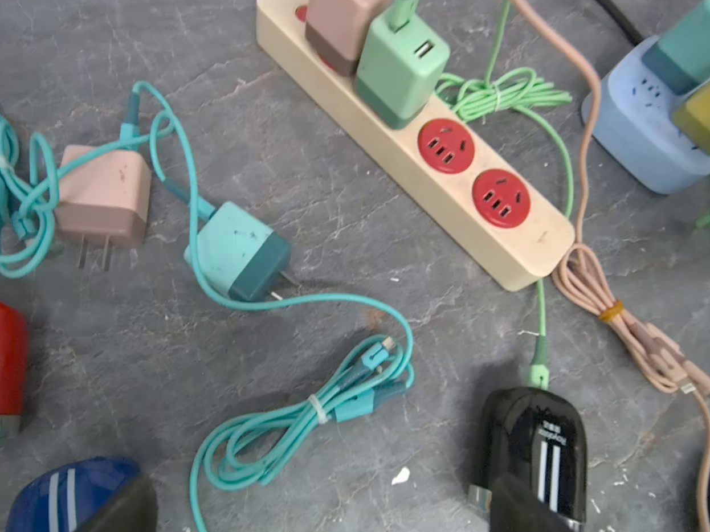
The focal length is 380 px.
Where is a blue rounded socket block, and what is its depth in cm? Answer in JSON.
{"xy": [637, 133], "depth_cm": 27.1}
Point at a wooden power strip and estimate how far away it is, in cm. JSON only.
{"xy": [519, 254], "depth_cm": 22.4}
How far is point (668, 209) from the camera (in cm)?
29.0
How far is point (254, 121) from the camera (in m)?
0.26
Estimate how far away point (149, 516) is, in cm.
9.1
